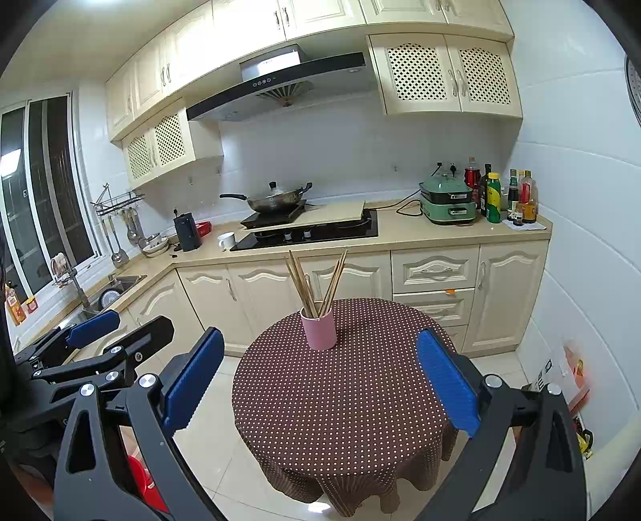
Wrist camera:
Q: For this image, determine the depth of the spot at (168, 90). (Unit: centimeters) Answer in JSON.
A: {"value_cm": 93}
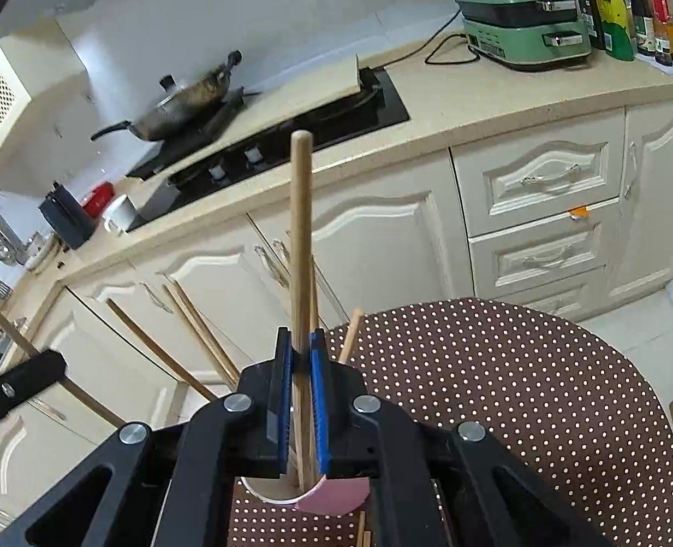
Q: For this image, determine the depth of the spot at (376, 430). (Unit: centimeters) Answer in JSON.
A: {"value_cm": 7}
